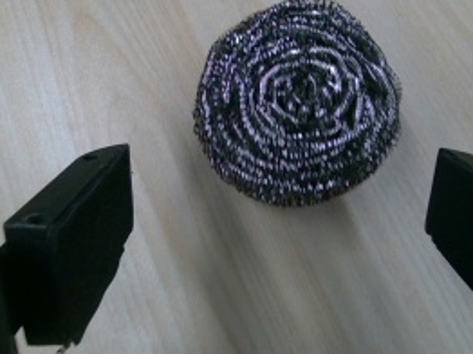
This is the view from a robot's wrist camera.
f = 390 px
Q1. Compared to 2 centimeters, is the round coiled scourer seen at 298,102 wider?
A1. Yes

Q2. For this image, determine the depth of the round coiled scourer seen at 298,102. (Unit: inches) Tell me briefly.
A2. In camera coordinates, the round coiled scourer seen at 298,102 has a depth of 4.2 inches.

